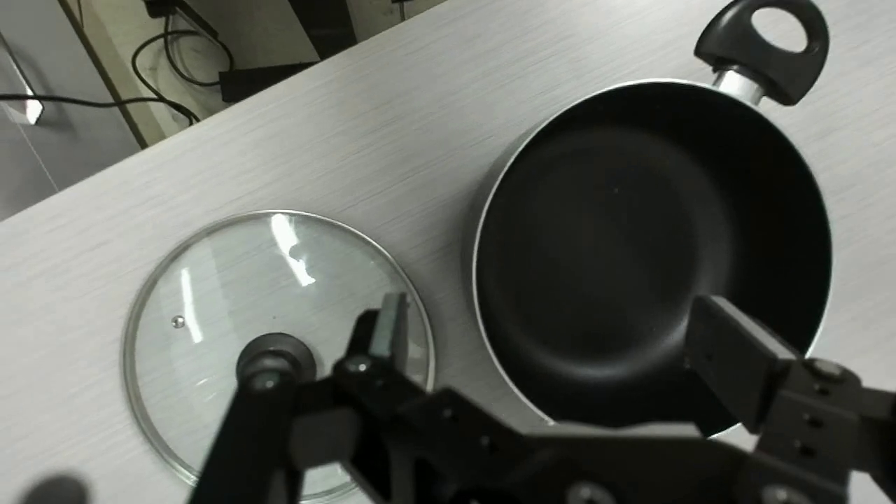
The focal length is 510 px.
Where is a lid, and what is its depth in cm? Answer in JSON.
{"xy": [278, 271], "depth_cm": 42.1}
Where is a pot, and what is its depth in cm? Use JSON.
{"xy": [648, 207], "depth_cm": 42.4}
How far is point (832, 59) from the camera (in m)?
0.441
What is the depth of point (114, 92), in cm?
122.0
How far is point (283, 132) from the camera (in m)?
0.411
